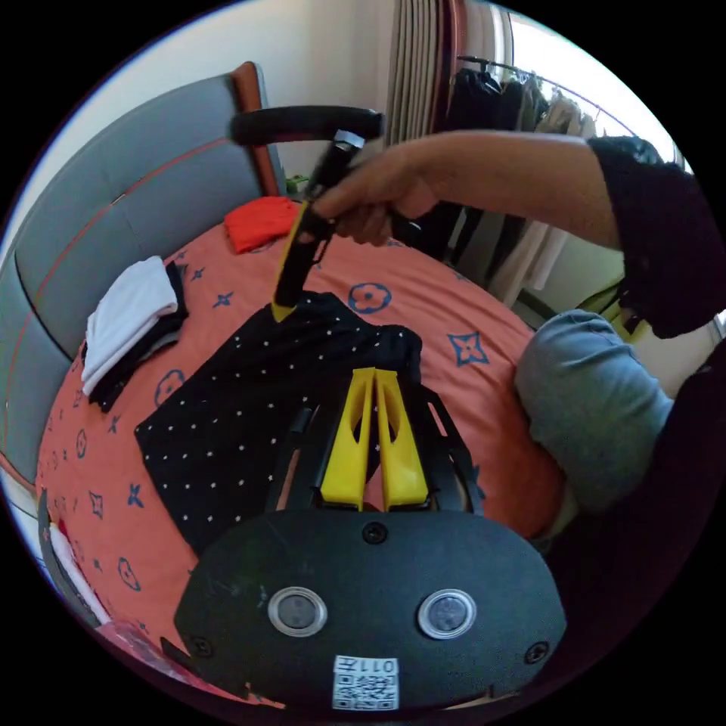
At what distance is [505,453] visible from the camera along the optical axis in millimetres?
202

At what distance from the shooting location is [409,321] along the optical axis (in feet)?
0.943

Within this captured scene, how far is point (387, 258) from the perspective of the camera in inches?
14.25

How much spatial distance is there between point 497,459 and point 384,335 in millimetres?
202

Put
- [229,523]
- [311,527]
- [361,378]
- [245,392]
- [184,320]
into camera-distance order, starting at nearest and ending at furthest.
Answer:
[311,527] < [361,378] < [229,523] < [245,392] < [184,320]

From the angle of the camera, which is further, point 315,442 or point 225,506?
point 225,506

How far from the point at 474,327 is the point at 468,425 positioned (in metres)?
0.146

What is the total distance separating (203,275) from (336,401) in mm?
483

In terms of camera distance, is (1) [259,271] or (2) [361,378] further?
(1) [259,271]

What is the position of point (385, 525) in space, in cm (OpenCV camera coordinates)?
(0.5, 4.2, 4.7)

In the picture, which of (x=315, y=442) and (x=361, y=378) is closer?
(x=315, y=442)

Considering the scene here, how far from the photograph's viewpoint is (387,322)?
0.939 feet

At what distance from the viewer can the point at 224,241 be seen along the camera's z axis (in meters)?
0.415

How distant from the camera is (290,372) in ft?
0.783

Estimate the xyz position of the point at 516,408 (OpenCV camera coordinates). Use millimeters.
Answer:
(187, 51, 227)

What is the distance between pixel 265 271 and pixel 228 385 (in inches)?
9.24

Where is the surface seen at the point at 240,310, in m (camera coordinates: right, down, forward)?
(-0.207, -0.094, 0.303)

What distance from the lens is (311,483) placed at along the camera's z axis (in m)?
0.064

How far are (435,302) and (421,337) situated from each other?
0.253 feet

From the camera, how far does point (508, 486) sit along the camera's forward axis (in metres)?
0.185

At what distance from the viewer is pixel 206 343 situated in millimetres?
273

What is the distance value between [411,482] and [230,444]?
0.217 m

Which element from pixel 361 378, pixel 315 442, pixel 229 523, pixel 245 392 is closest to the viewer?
pixel 315 442
